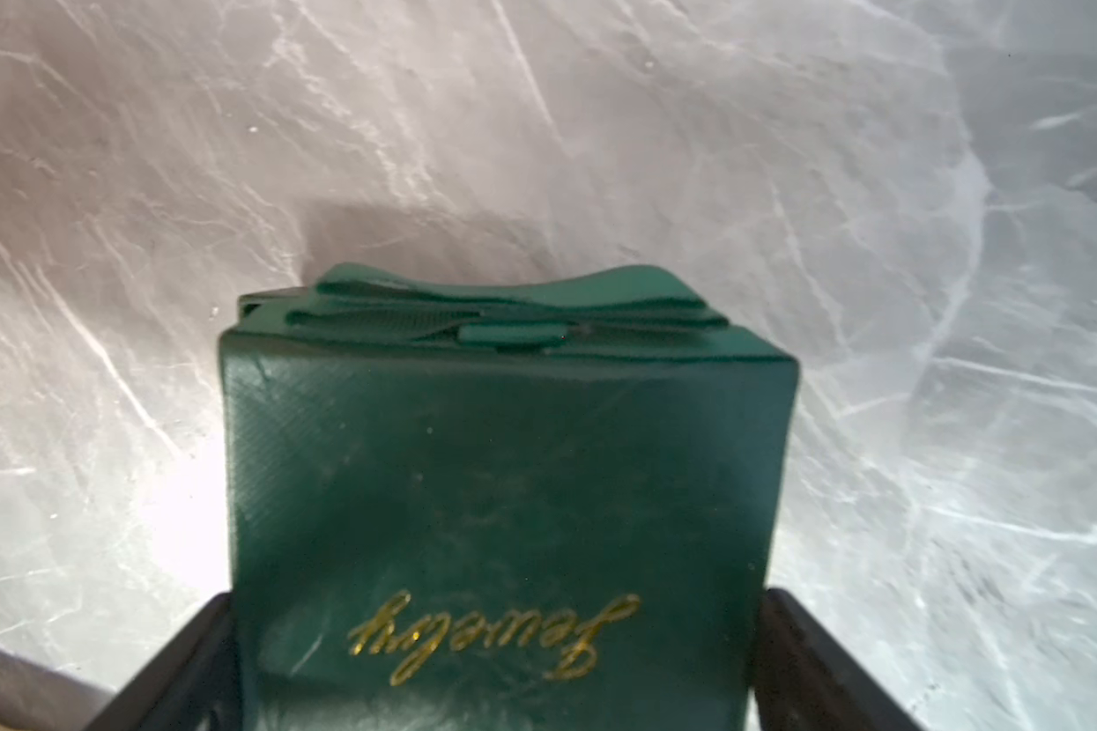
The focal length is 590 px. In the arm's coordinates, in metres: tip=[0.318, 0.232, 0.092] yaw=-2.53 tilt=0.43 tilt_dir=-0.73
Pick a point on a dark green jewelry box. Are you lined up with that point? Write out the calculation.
Dark green jewelry box: at (510, 458)
Spot straight below the gripper: (504, 623)
Error right in the picture ≈ 0.001 m
Error up in the picture ≈ 0.027 m
Picture right, in the arm's axes = (cos(yaw), sin(yaw)) = (cos(-2.53), sin(-2.53)) = (-0.819, -0.574)
Picture up, in the arm's axes = (-sin(yaw), cos(yaw)) = (0.574, -0.819)
Move = error right × picture right + error up × picture up = 0.001 × (-0.819, -0.574) + 0.027 × (0.574, -0.819) = (0.015, -0.023) m
Target = tip + move = (0.318, 0.232) + (0.015, -0.023) = (0.333, 0.209) m
Length of the move = √(0.015² + (-0.023)²) = 0.027 m
Lined up (within 0.02 m)? 0.027 ≥ 0.02, so no
